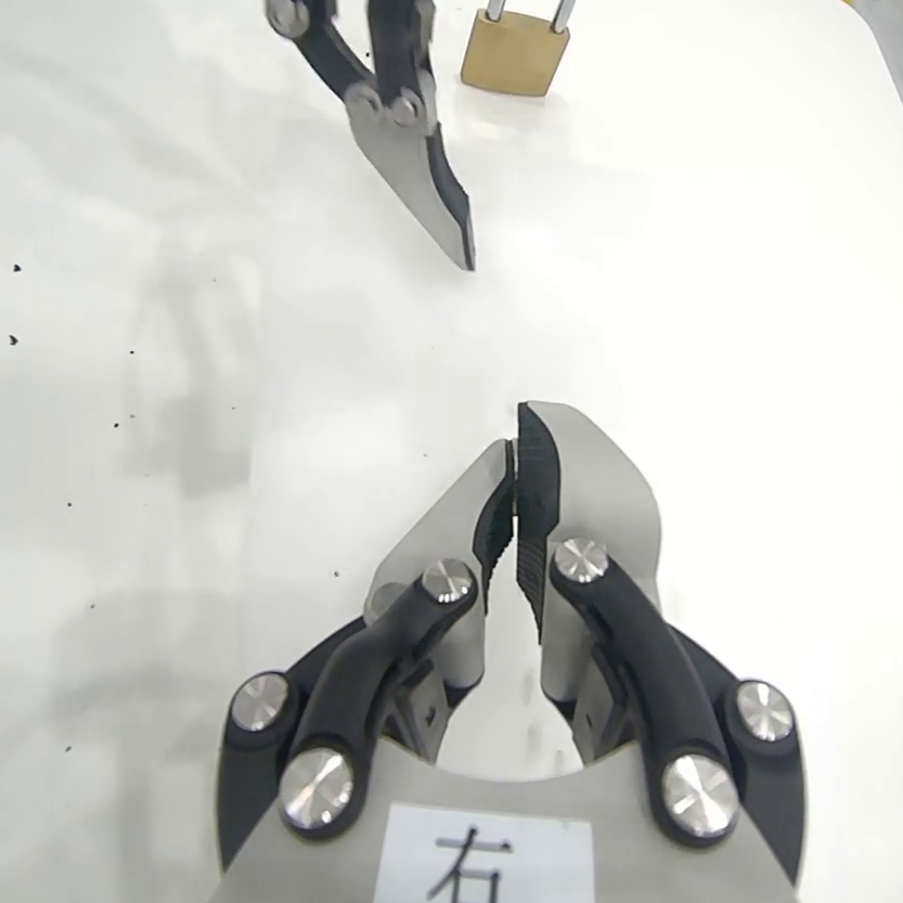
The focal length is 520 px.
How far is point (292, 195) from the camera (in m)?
0.21
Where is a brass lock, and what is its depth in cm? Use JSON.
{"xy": [520, 49], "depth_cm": 24.0}
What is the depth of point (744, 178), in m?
0.30
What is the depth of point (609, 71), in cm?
29.0
